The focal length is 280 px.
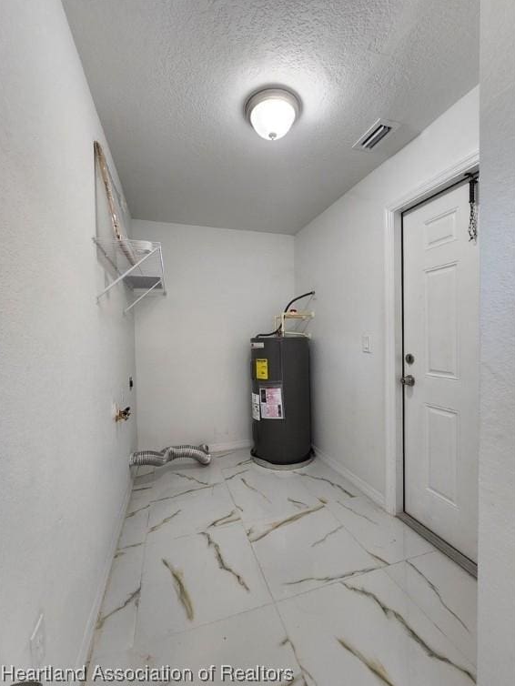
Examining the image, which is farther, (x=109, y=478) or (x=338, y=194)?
(x=338, y=194)

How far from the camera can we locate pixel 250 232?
2994mm

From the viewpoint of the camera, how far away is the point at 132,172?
192 cm

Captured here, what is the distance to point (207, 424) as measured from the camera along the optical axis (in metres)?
2.87

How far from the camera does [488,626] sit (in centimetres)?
61

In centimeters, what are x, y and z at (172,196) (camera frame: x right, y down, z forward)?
(-69, -119, 225)

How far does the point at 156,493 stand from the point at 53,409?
1674 mm

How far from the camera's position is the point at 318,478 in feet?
7.63

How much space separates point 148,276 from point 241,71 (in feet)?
4.41

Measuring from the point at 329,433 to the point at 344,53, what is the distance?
2.50 meters

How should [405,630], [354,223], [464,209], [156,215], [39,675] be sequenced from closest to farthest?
[39,675], [405,630], [464,209], [354,223], [156,215]

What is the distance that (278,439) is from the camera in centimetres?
250

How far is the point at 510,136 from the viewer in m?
0.56

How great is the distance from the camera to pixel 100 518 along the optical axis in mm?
1291

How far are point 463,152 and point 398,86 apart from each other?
0.45m

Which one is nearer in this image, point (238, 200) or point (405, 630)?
point (405, 630)

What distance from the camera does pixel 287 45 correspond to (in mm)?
1097

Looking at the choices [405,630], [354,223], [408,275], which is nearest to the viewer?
[405,630]

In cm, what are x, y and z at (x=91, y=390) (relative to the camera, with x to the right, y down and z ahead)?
(-72, 21, 119)

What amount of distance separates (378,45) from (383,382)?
172 cm

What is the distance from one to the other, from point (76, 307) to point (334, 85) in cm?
150

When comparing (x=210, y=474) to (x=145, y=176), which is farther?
(x=210, y=474)

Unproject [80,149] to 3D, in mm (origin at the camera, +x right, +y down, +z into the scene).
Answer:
(-717, -782, 1121)
